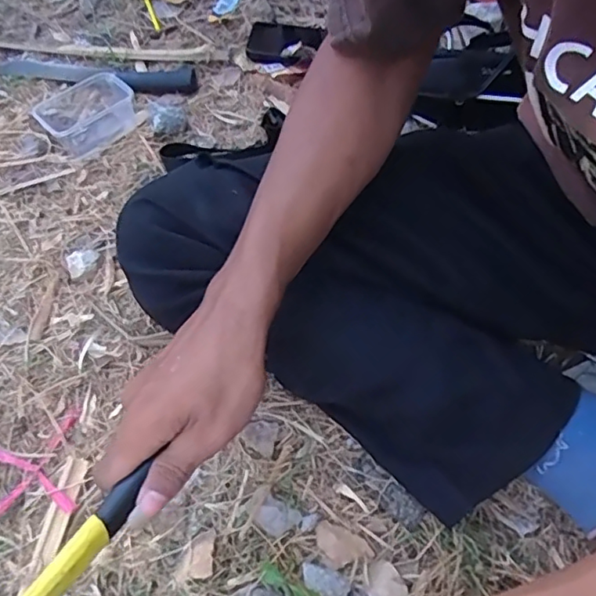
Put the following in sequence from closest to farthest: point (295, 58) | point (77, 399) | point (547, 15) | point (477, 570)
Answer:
point (547, 15) < point (477, 570) < point (77, 399) < point (295, 58)

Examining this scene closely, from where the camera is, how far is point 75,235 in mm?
570

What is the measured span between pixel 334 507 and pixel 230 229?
218 millimetres

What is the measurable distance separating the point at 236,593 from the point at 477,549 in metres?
0.17

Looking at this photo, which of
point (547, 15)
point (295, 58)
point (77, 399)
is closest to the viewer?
point (547, 15)

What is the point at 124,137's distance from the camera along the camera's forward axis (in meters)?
0.66

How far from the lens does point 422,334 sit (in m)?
0.41

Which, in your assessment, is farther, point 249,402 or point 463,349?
point 463,349

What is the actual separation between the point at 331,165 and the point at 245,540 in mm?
266

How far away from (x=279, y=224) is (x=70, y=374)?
0.837 feet

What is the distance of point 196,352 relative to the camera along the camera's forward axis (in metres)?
0.32

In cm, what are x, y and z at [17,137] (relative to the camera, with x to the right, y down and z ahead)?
(-34.0, -19.4, 66.3)

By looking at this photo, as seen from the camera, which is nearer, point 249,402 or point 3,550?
point 249,402

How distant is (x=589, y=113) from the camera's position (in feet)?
0.89

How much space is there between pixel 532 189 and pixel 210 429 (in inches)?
11.85

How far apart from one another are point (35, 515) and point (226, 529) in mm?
145

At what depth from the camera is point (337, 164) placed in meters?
0.36

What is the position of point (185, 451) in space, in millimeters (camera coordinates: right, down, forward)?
(-62, 84, 310)

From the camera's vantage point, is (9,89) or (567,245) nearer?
(567,245)

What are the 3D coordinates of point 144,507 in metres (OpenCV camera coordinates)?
(-0.084, 0.114, 0.309)

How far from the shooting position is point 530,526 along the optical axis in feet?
1.38

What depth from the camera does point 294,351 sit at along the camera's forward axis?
0.41 meters

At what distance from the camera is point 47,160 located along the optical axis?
25.37 inches
